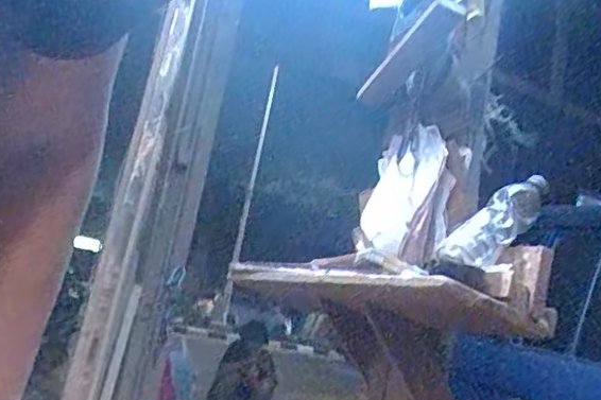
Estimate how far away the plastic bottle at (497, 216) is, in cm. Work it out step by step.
Edge pixels: (453, 263), (544, 178)
Real size ≈ 16.8 cm
Size in pixels = √((544 - 453)² + (263 - 178)²) = 125 px
Focal length ≈ 660 px
Distance from the camera = focal length × real size / size in pixels = 660 × 16.8 / 125 = 88.7 cm
